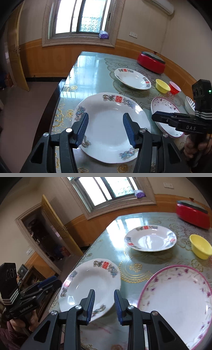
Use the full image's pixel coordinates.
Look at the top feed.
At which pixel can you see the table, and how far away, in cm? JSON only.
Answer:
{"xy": [86, 74], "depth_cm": 40.5}

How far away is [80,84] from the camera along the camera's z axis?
1.104 ft

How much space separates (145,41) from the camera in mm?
1267

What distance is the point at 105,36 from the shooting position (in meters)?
1.166

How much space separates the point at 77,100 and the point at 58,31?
1655mm

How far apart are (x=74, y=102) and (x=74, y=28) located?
4.981ft

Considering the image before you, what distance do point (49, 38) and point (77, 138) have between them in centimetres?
179.3

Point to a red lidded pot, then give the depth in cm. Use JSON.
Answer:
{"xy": [151, 62], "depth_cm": 64.0}

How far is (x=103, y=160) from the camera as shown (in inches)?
4.36

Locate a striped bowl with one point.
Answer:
(189, 105)

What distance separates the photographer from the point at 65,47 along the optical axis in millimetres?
1169

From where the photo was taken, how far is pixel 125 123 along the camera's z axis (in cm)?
11.0

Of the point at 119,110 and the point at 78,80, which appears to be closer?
the point at 119,110

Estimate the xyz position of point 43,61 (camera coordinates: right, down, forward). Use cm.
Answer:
(-126.5, -63.3, 121.4)

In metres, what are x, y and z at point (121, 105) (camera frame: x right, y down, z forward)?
(0.049, 0.038, 0.247)

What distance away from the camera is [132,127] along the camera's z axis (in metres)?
0.084

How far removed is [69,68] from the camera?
56.66 inches

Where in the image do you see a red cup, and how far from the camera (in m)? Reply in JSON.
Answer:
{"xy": [174, 87], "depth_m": 0.407}

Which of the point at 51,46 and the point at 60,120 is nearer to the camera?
the point at 60,120

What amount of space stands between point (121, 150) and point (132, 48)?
1.641 m

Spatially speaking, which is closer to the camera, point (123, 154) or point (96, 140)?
point (123, 154)
